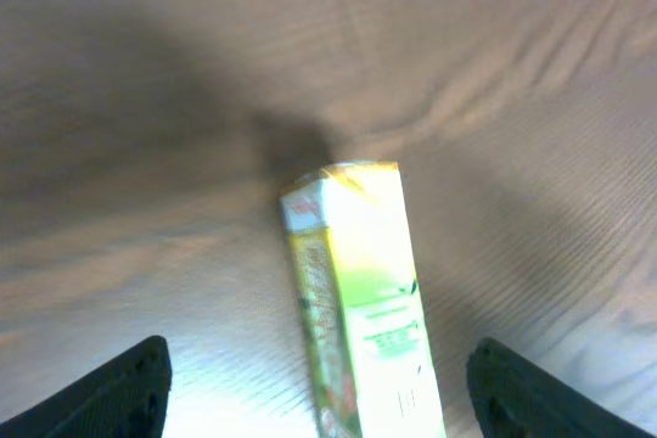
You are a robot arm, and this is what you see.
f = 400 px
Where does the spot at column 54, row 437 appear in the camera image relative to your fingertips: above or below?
Below
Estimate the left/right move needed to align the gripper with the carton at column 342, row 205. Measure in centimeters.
1.1 cm to the right
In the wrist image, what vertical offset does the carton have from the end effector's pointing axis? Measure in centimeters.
0.8 cm up
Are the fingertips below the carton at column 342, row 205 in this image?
Yes
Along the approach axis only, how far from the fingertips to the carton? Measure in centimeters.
Around 7.3 cm
